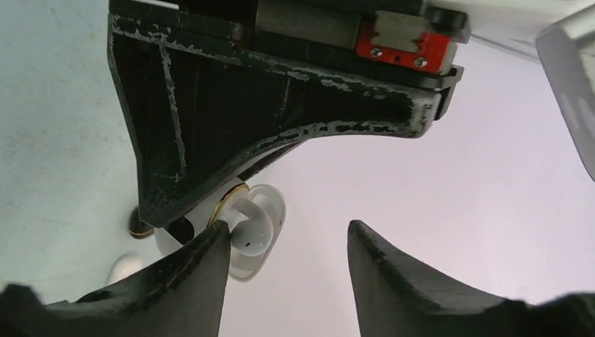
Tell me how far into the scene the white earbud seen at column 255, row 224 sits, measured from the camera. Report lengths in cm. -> Roughly 15.0 cm from the viewpoint.
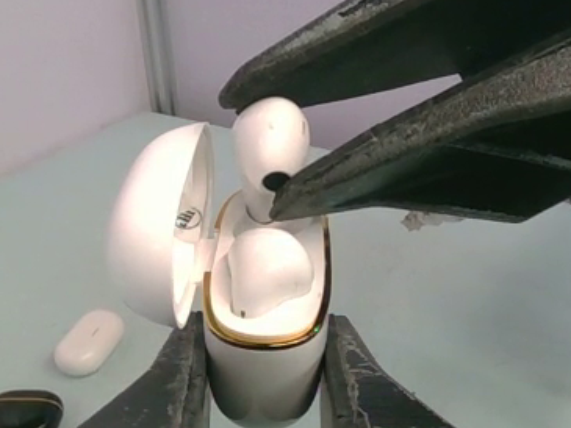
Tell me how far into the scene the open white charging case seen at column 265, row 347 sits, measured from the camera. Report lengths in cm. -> Roughly 10.8 cm from the viewpoint.
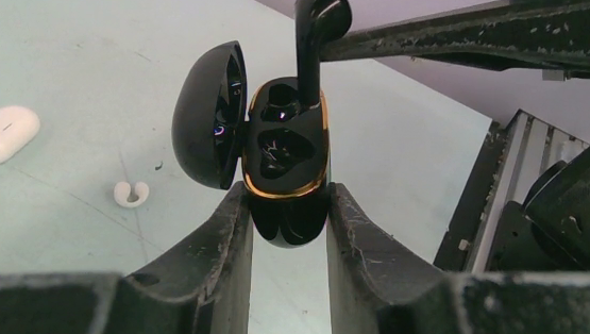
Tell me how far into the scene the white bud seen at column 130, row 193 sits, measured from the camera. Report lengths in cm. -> Roughly 38.4 cm from the viewpoint.
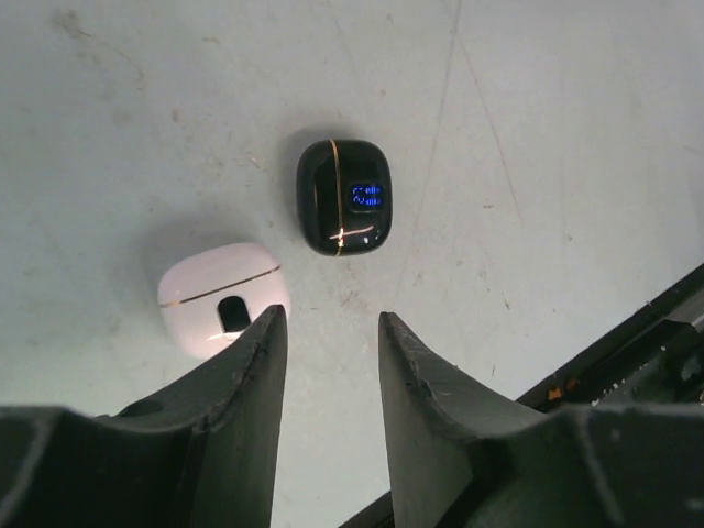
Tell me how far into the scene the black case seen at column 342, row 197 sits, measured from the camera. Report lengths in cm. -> Roughly 21.0 cm from the viewpoint.
